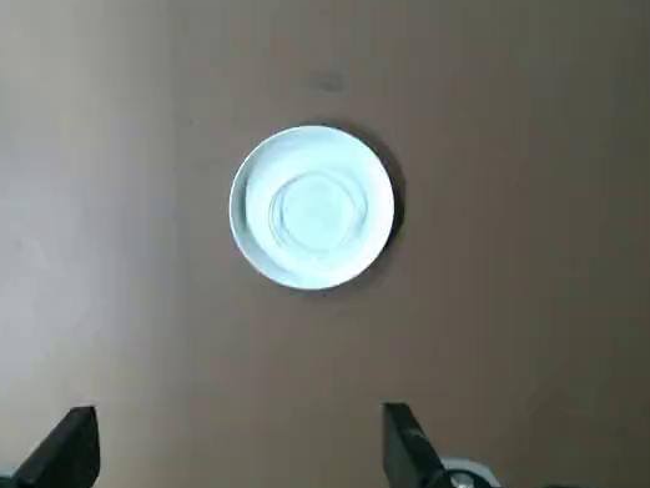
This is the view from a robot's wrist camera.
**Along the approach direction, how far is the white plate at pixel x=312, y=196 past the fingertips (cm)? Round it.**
roughly 40 cm

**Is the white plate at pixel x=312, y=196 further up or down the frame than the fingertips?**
up

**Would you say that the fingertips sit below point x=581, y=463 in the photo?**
no

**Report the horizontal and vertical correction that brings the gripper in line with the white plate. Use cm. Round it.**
right by 5 cm, up by 6 cm

